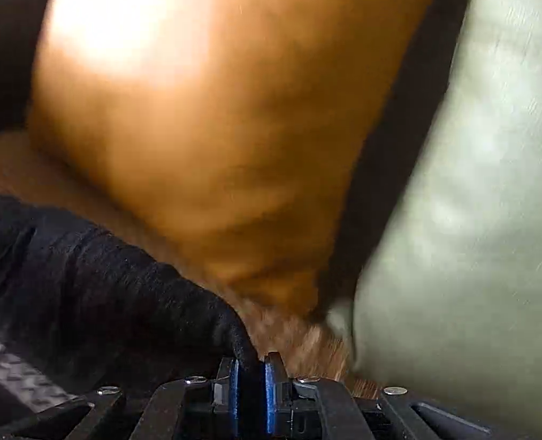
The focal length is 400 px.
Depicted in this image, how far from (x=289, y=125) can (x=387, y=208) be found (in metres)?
0.102

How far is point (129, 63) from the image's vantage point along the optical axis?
28.5cm

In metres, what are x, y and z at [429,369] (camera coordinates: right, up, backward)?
(0.114, -0.102, -0.253)

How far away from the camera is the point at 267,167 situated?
266mm

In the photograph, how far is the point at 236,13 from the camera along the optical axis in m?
0.237

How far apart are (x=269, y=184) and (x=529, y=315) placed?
0.193m

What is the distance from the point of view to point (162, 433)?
6.6 cm

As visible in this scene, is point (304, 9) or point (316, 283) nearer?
point (304, 9)

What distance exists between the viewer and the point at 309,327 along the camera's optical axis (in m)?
0.308

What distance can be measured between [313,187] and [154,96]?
0.442ft

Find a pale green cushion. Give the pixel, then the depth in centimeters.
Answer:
[521, 241], 20.6 centimeters

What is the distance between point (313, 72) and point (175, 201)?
0.456 ft

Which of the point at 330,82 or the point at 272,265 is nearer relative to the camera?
the point at 330,82

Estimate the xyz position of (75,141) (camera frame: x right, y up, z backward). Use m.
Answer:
(-0.187, 0.081, -0.349)

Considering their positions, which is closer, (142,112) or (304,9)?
(304,9)

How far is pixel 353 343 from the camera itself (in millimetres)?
301

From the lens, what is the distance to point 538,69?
0.188m

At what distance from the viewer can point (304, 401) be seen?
0.091 metres
